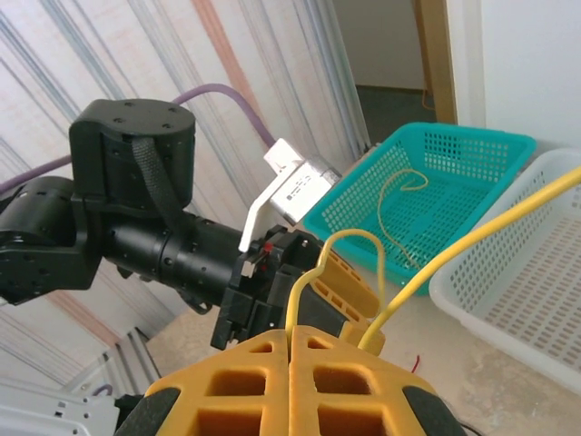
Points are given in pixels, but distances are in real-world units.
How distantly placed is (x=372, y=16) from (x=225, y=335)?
9.087ft

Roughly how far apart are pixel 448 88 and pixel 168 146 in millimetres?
737

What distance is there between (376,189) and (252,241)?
0.552 metres

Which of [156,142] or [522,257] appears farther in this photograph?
[522,257]

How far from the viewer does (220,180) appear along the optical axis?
2.584 feet

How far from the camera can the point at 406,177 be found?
0.782 meters

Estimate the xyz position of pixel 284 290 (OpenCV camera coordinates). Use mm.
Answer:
(-2, 42, 203)

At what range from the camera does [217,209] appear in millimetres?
805

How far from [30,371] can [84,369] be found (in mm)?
95

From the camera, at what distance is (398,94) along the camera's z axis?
9.171 ft

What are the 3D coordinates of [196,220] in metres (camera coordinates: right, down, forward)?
(-0.065, 0.003, 0.255)

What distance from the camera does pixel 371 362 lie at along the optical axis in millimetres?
72

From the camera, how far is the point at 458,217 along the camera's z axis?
2.154ft

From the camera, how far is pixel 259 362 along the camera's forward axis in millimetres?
73

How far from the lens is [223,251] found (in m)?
0.238

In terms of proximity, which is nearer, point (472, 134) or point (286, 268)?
point (286, 268)

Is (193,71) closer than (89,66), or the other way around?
(89,66)
